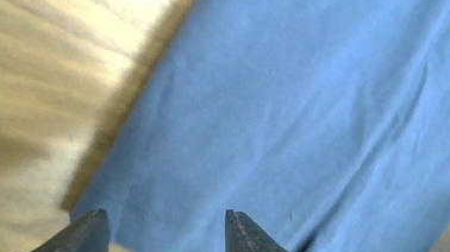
which way to nudge the arm for the blue cloth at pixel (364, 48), left or right
Reply in plain English.
=> Pretty sure it's right.
Ignoring left-right and up-down, how far ahead of the fingers along the tool axis is the blue cloth? Reply in plain English.
=> About 10.3 cm.
